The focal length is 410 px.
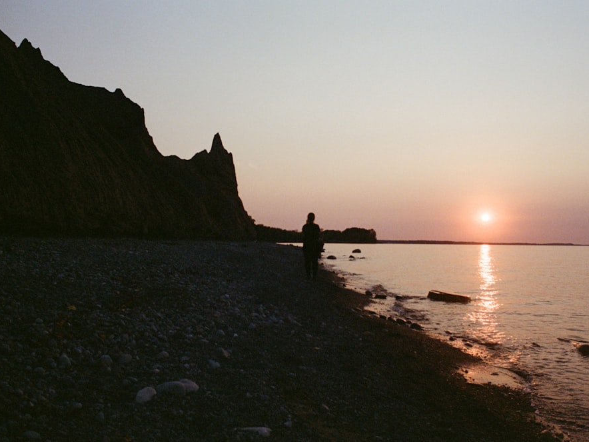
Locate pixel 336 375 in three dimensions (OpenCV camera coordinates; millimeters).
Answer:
(854, 3154, 8349)

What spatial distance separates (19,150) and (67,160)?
128 inches

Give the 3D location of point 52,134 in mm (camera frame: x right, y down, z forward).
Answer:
(-12671, -4541, 21571)

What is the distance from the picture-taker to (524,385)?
34.0 feet

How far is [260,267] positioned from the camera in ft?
81.0

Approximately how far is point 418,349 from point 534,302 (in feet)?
66.4

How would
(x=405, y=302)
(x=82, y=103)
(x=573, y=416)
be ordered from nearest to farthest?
(x=573, y=416)
(x=405, y=302)
(x=82, y=103)

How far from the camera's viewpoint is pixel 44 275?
1023cm

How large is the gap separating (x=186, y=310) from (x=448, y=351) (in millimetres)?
8086

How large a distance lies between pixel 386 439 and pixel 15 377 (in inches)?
208

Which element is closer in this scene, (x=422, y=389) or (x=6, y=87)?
(x=422, y=389)

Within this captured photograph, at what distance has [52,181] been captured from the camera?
809 inches

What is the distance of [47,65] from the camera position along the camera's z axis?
31.5 meters

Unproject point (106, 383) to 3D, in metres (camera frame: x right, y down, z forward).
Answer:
(-2.79, 2.40, 6.08)

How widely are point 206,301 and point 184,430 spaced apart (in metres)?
6.42

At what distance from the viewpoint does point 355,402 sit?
722 centimetres

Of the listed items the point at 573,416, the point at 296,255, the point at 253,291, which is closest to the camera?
the point at 573,416

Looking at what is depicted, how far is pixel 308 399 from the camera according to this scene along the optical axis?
6923 millimetres

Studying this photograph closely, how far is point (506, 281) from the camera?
4464 cm

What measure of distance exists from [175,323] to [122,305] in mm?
1337

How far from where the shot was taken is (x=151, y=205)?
1398 inches

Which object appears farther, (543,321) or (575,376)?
(543,321)

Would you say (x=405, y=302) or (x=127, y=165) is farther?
(x=127, y=165)
